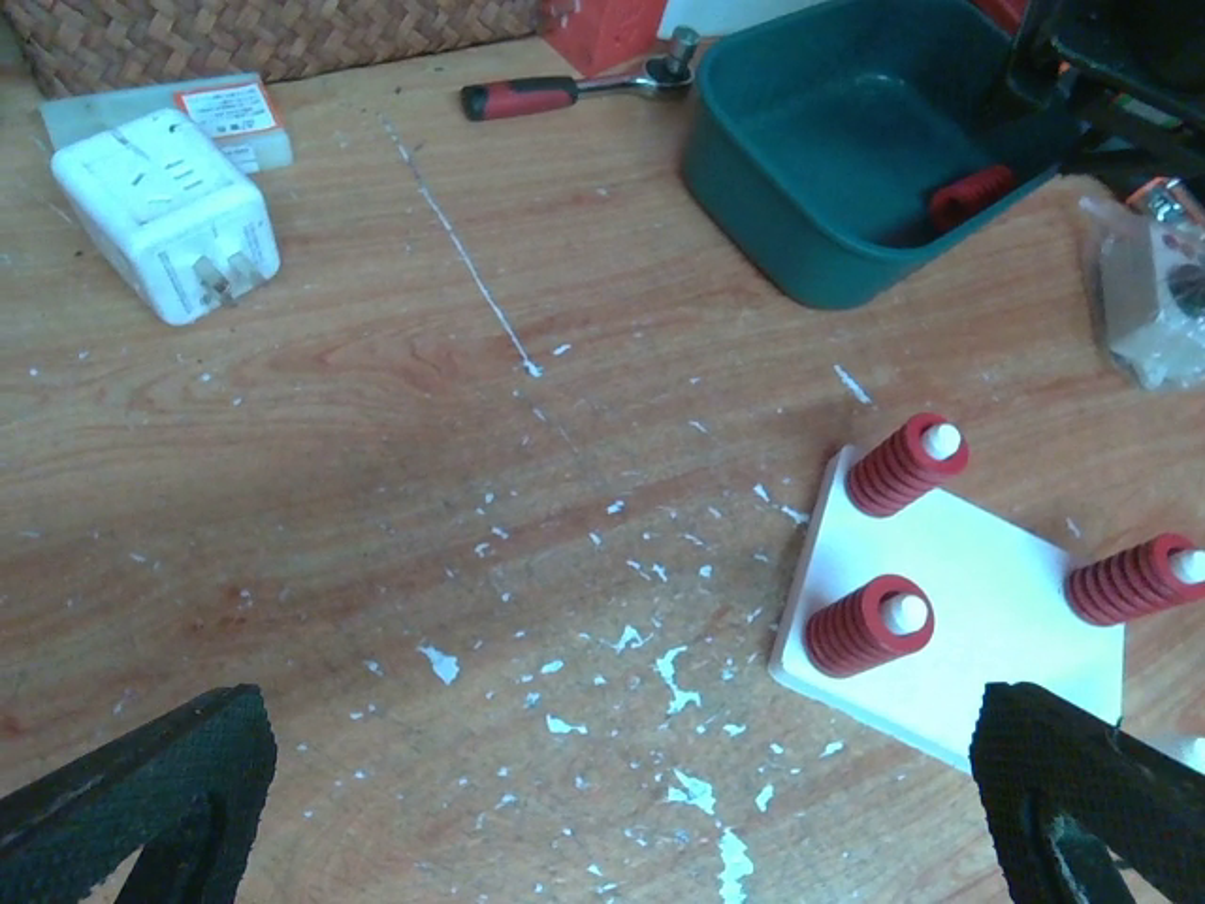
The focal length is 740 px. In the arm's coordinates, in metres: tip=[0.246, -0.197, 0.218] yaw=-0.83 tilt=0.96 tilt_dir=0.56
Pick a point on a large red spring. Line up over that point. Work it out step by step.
Large red spring: at (1149, 579)
Spot straight below the gripper: (490, 803)
Gap right in the picture ≈ 0.267 m
Gap up in the picture ≈ 0.086 m
Picture right, in the arm's axes = (cos(yaw), sin(yaw)) = (cos(-0.83), sin(-0.83)) = (0.675, -0.738)
Picture up, in the arm's axes = (-sin(yaw), cos(yaw)) = (0.738, 0.675)
Move = gap right * picture right + gap up * picture up = 0.267 * (0.675, -0.738) + 0.086 * (0.738, 0.675) = (0.244, -0.139) m
New position = tip + move = (0.246, -0.197) + (0.244, -0.139) = (0.490, -0.336) m
Distance to move = sqrt(0.244^2 + (-0.139)^2) = 0.281 m
Lined up before moving (within 0.02 m)? 0.281 >= 0.02, so no
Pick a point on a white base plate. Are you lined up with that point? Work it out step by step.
White base plate: at (989, 579)
Spot straight below the gripper: (490, 803)
Gap right in the picture ≈ 0.224 m
Gap up in the picture ≈ 0.097 m
Picture right, in the arm's axes = (cos(yaw), sin(yaw)) = (cos(-0.83), sin(-0.83)) = (0.675, -0.738)
Picture up, in the arm's axes = (-sin(yaw), cos(yaw)) = (0.738, 0.675)
Move = gap right * picture right + gap up * picture up = 0.224 * (0.675, -0.738) + 0.097 * (0.738, 0.675) = (0.223, -0.100) m
New position = tip + move = (0.246, -0.197) + (0.223, -0.100) = (0.469, -0.297) m
Distance to move = sqrt(0.223^2 + (-0.100)^2) = 0.244 m
Lined up (within 0.02 m)? 0.244 >= 0.02, so no
